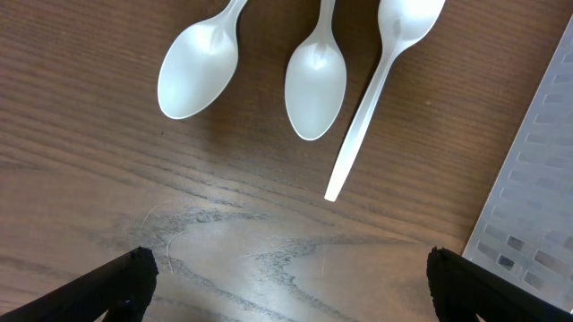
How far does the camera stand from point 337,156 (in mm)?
196

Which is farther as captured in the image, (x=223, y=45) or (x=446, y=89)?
(x=446, y=89)

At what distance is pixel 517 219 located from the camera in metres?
0.183

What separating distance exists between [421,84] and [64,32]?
22.1 cm

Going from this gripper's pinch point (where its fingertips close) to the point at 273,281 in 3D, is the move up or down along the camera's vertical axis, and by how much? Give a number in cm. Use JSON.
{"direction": "down", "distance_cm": 5.2}

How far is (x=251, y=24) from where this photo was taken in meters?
0.176

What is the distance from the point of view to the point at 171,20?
17.1 cm

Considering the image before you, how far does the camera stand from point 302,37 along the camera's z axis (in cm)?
18.0

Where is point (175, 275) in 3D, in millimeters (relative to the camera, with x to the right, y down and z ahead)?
(-78, 78, 200)

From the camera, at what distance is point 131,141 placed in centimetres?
18.1

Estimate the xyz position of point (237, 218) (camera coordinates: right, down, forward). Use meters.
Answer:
(-0.034, 0.039, 0.197)

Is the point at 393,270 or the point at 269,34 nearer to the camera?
the point at 269,34

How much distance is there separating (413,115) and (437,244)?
3.89 inches

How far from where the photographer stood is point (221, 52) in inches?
6.70

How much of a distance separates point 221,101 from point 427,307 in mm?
218

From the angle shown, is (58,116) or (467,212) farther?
(467,212)

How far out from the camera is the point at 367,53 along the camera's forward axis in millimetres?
186

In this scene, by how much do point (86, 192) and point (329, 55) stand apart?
175 millimetres

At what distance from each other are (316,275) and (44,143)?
7.75 inches

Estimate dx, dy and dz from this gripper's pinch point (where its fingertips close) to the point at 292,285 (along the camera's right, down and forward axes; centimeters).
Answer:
(0.4, 5.6, 11.5)

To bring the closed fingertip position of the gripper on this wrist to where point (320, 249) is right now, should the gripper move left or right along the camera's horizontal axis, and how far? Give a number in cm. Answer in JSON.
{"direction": "right", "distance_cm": 2.4}

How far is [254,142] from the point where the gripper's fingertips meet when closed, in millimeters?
106

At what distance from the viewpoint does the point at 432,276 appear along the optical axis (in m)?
0.093

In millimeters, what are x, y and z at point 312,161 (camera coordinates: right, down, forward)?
(16, 0, 195)

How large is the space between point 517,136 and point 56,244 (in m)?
0.323
